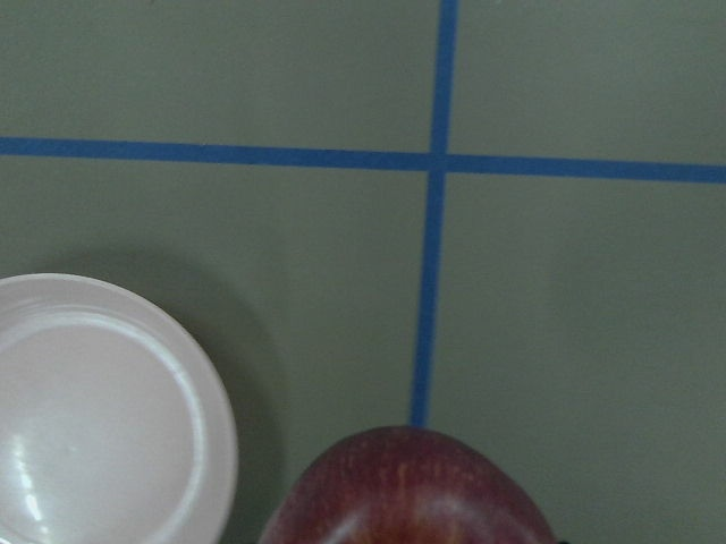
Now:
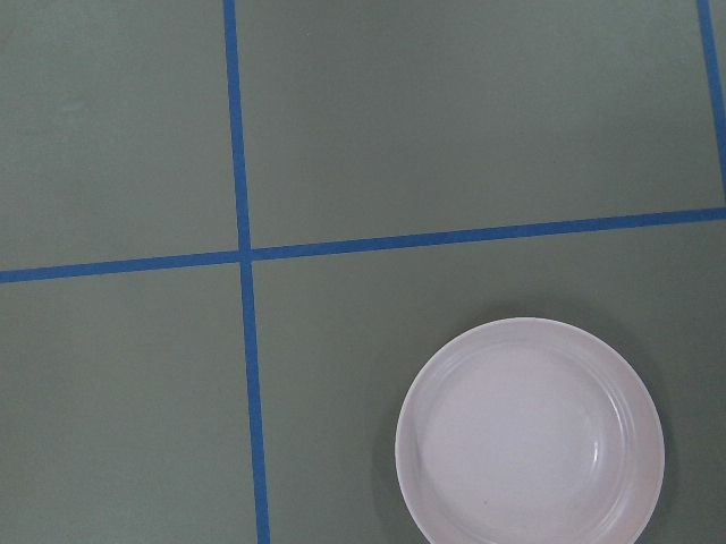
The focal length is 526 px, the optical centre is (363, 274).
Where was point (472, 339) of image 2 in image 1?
[17, 292]
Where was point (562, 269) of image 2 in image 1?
[189, 206]
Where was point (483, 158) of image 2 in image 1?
[99, 24]
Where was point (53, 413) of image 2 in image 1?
out of view
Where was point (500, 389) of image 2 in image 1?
[72, 369]
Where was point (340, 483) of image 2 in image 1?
out of view
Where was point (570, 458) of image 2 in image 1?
[155, 477]
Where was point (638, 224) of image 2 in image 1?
[308, 155]
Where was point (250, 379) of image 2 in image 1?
out of view
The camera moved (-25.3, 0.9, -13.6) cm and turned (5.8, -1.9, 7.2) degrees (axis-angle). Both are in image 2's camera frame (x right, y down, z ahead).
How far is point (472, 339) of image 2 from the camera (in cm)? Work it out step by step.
Same point in image 1: (17, 292)
Lens distortion: small
With the camera's turn undone = (17, 292) rotated by (-5.8, 1.9, -7.2) degrees = (45, 387)
Parallax in x = 45 - 472 = -427 px
Pixels from centre = 45 - 363 = -318 px
Depth = (focal length × move right - pixels from centre × move ahead) / parallax = (526 × (-25.3) - (-318) × (-13.6)) / (-427) = (-13307.8 - 4324.8) / (-427) = -17632.6 / (-427) = 41.3 cm
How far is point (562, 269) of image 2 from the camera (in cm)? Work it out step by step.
Same point in image 1: (189, 206)
Lens distortion: small
With the camera's turn undone = (189, 206) rotated by (-5.8, 1.9, -7.2) degrees = (205, 281)
Parallax in x = 205 - 562 = -357 px
Pixels from centre = 205 - 363 = -158 px
Depth = (focal length × move right - pixels from centre × move ahead) / parallax = (526 × (-25.3) - (-158) × (-13.6)) / (-357) = (-13307.8 - 2148.8) / (-357) = -15456.6 / (-357) = 43.3 cm
